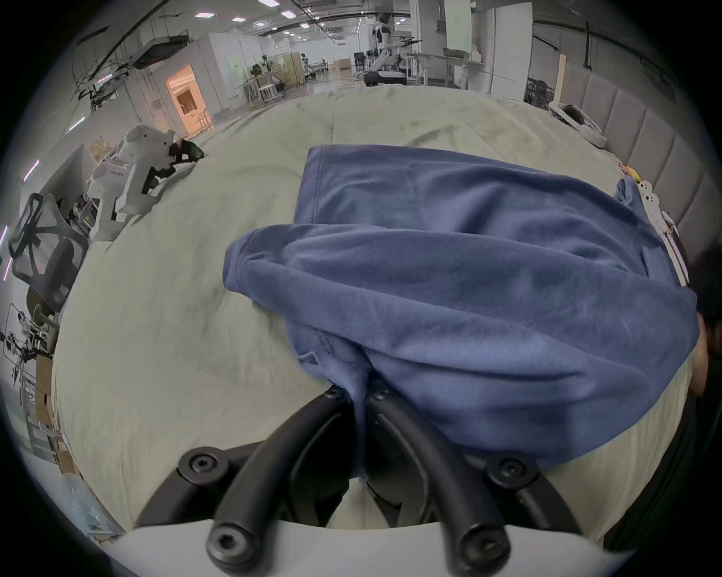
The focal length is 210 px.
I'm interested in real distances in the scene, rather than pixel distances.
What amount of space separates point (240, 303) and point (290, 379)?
0.059 metres

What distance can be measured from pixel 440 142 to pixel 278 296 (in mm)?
258

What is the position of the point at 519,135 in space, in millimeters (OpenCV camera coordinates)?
(291, -282, 249)

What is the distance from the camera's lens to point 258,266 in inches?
4.42

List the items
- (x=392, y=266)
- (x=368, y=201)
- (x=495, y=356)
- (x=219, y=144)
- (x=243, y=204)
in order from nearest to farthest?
(x=495, y=356), (x=392, y=266), (x=368, y=201), (x=243, y=204), (x=219, y=144)

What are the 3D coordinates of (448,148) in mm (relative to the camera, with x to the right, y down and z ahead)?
(103, -165, 201)

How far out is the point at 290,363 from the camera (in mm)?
100

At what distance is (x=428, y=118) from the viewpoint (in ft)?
0.892

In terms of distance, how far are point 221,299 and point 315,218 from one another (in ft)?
0.283

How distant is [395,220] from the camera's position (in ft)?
0.452

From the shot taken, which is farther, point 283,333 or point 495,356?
point 283,333

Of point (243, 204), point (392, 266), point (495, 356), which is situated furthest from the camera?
point (243, 204)

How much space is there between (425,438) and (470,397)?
0.038 metres

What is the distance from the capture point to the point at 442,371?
0.089 metres

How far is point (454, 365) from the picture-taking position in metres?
0.086

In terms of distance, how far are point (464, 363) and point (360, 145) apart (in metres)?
0.203

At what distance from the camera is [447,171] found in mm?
151

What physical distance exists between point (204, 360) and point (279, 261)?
0.258ft

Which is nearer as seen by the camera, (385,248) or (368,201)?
(385,248)

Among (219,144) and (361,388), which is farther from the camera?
(219,144)

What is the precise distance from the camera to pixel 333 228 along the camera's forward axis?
12.7cm

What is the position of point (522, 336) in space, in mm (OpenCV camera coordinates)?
(77, 22, 81)

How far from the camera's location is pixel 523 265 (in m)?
0.097
